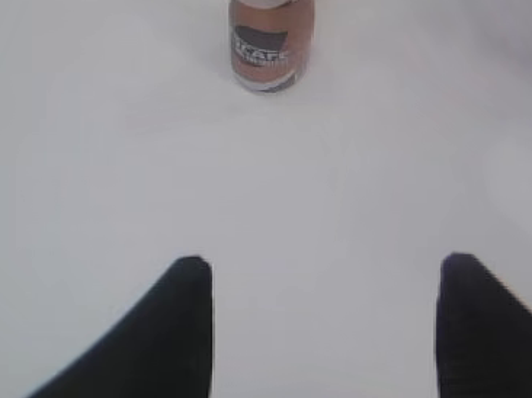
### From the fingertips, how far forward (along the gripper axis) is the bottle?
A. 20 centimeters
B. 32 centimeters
B

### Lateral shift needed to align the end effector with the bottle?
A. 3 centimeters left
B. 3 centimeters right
A

